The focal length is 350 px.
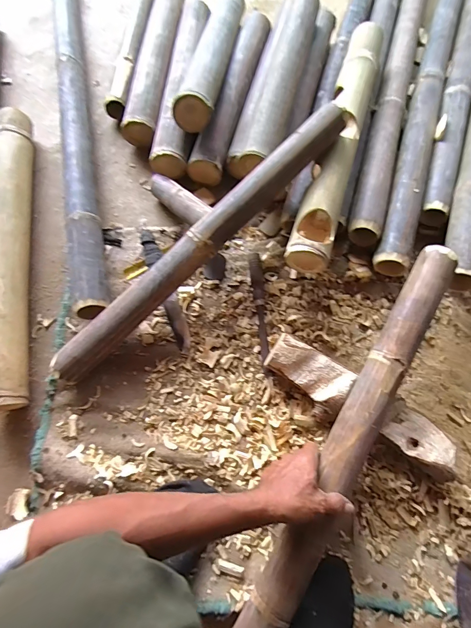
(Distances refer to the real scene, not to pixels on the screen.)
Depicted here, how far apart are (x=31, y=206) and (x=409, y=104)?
2.838ft

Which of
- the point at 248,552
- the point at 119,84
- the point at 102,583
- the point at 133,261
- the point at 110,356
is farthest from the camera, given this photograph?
the point at 119,84

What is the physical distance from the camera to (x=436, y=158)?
73.5 cm

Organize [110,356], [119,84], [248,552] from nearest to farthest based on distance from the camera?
[248,552], [110,356], [119,84]

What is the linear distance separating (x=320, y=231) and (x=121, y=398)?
1.528ft

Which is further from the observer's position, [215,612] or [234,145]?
[234,145]

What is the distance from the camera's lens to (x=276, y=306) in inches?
26.24

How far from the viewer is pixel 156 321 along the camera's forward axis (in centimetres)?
65.7

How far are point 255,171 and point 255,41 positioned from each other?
467 mm

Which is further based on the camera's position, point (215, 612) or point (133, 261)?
point (133, 261)

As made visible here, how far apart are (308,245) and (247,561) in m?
0.499

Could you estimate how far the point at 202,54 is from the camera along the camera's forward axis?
746mm

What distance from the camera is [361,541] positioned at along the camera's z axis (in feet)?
1.753

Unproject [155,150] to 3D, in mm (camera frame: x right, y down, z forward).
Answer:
(-163, -332, 712)

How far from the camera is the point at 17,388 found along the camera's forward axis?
56.1 centimetres

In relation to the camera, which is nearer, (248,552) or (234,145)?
(248,552)

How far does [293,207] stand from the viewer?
66.9 cm

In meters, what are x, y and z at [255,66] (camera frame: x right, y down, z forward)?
(0.048, -0.584, 0.826)

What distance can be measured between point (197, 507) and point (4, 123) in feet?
2.650

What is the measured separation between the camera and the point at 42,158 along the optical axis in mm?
776

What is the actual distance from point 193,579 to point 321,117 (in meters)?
0.761

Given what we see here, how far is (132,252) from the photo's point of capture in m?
0.705

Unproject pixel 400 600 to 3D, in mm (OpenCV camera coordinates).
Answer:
(241, 418, 512)
